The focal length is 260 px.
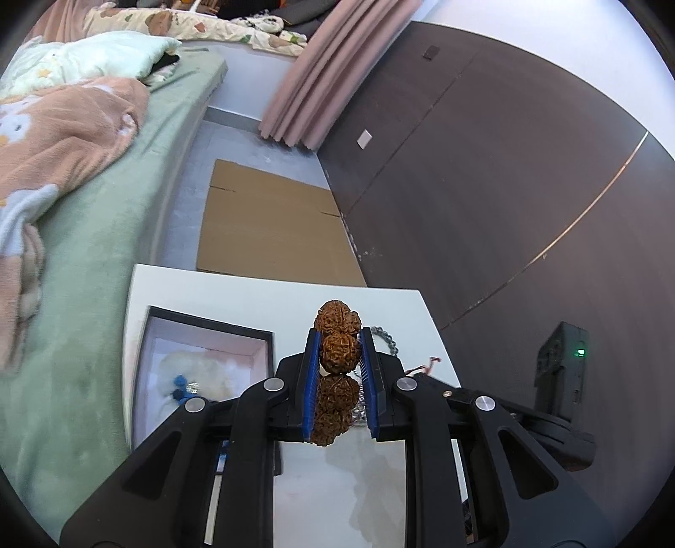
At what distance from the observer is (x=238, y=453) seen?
0.05 m

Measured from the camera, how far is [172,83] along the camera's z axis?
1.643 ft

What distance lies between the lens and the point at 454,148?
81.7 centimetres

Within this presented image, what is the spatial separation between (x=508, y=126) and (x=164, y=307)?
1.00 meters

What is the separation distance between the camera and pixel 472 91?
73.6 centimetres

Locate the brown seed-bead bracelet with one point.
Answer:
(338,356)

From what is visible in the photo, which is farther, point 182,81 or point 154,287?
point 182,81

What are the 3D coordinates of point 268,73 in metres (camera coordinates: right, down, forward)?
(-0.415, -1.178, 1.176)

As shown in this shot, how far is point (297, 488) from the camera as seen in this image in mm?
174

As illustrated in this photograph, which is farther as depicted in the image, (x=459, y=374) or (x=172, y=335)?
(x=459, y=374)

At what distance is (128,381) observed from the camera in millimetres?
153

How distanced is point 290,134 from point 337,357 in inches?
63.88

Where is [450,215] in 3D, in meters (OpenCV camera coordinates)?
(0.389, -0.192, 0.825)

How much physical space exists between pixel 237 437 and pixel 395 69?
1.61m

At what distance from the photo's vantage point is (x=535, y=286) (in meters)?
0.56

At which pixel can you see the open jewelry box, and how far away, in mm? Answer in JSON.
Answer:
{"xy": [146, 337], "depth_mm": 150}

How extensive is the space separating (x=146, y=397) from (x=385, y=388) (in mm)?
198

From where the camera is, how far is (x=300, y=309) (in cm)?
30.9

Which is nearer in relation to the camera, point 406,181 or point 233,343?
point 233,343
